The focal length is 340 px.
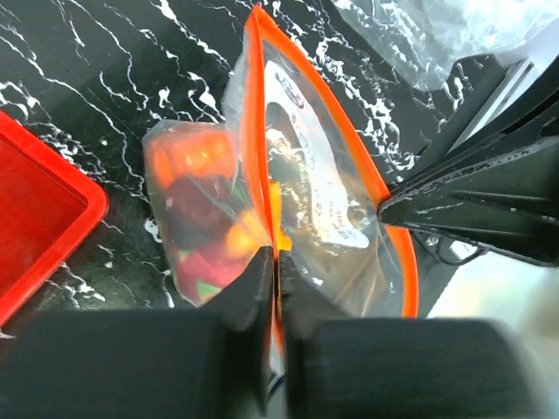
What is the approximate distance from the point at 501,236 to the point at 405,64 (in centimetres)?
41.3

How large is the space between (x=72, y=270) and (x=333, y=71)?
1.274 ft

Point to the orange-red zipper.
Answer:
[255,130]

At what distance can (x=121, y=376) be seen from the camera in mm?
30

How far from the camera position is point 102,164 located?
1.142ft

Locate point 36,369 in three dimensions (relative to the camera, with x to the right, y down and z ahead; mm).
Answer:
(-22, 14, 30)

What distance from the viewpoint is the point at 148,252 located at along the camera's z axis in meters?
0.36

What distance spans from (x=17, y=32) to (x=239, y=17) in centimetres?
23.0

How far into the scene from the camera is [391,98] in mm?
485

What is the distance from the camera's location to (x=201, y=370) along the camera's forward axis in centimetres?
3.1

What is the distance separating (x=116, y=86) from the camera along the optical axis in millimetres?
357

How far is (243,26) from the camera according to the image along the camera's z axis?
41.1 cm

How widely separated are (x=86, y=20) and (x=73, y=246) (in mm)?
245

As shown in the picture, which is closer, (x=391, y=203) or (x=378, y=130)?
(x=391, y=203)

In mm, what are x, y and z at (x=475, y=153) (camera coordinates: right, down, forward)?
(86, -26, 149)

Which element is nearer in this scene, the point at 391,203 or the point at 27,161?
the point at 391,203

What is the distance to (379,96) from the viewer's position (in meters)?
0.48

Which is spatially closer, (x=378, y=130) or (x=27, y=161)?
(x=27, y=161)
